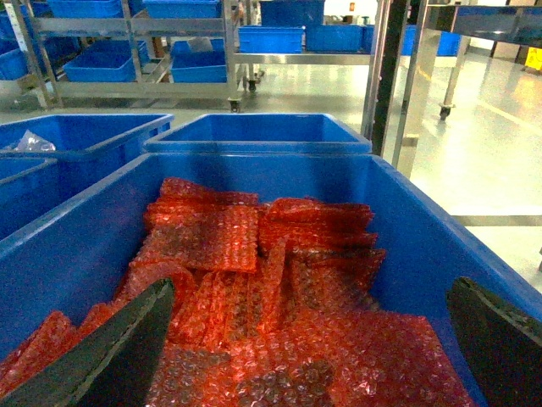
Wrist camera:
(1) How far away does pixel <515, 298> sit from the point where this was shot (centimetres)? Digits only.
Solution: 19.3
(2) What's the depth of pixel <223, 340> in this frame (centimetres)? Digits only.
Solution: 27.4
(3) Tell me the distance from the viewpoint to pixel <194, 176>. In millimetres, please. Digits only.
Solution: 516
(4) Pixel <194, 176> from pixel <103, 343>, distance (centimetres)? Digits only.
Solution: 46.3
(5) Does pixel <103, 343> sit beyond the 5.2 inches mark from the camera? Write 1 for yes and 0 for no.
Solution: 0
